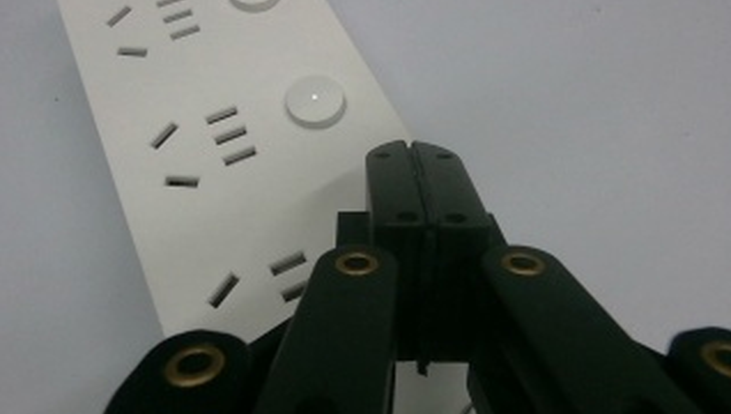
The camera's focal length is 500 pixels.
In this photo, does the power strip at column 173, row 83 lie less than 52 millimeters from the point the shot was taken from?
No
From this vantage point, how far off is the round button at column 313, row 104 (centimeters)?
Approx. 12.2 centimeters
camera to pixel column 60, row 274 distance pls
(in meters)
Approx. 0.137 meters
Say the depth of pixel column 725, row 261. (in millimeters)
Approx. 142 millimeters
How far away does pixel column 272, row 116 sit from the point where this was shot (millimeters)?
Approx. 123 millimeters
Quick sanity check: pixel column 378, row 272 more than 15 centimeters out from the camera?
No
